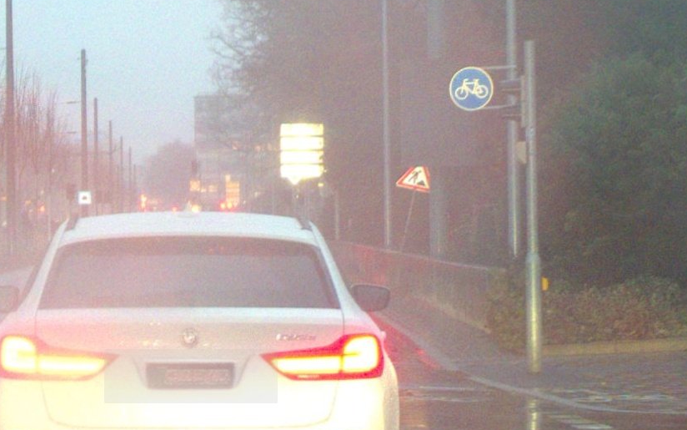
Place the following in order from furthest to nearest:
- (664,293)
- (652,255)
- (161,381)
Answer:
(652,255)
(664,293)
(161,381)

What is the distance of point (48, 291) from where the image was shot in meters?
11.5

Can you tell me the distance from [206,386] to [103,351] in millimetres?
432

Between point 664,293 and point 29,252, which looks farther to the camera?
point 664,293

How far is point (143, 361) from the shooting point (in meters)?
11.3

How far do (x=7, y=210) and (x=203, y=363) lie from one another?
986 mm

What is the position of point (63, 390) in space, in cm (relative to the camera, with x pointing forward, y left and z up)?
(1135, 112, -70)

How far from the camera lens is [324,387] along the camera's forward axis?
1144 centimetres

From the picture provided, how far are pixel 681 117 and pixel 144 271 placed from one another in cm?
2437

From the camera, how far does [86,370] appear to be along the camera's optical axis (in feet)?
37.2

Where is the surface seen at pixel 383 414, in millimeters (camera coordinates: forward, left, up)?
(11379, -158, -787)

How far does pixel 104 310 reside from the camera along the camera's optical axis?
11365mm

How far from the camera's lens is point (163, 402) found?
37.4ft

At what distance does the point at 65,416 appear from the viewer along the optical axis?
37.2 feet

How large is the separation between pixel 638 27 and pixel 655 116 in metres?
5.37

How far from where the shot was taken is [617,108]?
118ft

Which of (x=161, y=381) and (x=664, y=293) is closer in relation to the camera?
(x=161, y=381)

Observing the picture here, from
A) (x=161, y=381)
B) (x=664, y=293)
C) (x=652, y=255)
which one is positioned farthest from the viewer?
(x=652, y=255)

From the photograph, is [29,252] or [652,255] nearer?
[29,252]

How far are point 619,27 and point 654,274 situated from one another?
6858mm

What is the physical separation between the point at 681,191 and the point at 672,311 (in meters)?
2.51

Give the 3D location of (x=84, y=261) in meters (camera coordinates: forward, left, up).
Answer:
(11.54, 1.05, -0.19)

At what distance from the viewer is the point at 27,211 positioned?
11.3 m
